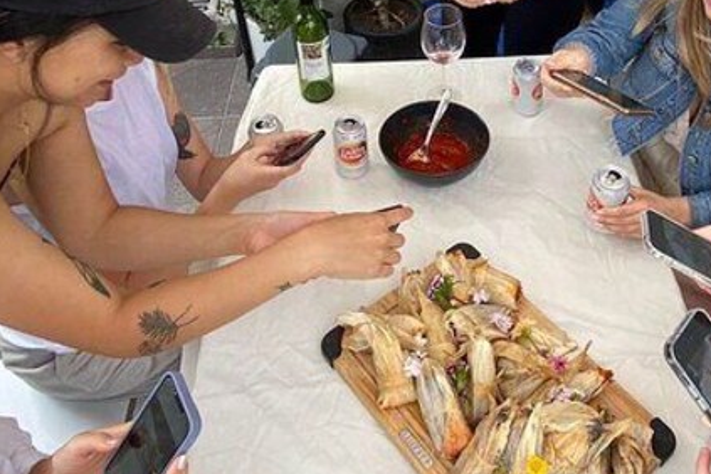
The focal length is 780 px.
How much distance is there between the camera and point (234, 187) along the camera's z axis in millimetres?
1687

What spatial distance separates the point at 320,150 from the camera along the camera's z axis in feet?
5.86

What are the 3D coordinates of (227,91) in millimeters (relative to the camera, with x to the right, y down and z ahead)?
(-569, -664, 3613)

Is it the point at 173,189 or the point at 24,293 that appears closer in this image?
the point at 24,293

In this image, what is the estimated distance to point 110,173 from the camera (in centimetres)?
174

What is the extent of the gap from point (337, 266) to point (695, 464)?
2.16ft

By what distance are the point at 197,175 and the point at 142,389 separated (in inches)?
19.7

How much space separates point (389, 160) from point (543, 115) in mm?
425

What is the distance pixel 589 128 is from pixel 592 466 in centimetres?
87

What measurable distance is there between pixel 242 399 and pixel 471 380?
380mm

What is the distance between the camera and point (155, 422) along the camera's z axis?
1.13 m

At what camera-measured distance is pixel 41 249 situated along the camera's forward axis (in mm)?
1247

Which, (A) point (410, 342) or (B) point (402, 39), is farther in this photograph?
(B) point (402, 39)

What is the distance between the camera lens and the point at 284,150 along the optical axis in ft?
5.55

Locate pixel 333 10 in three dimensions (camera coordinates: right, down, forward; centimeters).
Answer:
(-10, -107, 369)

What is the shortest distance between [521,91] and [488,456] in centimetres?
93

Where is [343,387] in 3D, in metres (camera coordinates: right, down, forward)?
(-0.02, 0.25, 1.35)

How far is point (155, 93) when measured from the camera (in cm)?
176

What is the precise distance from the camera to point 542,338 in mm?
1333

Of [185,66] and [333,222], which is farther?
[185,66]

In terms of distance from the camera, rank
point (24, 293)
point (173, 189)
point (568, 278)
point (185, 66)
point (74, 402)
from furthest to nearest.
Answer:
point (185, 66) > point (173, 189) > point (74, 402) > point (568, 278) > point (24, 293)

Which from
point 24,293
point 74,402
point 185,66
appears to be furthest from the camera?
point 185,66

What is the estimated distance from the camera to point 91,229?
1605mm
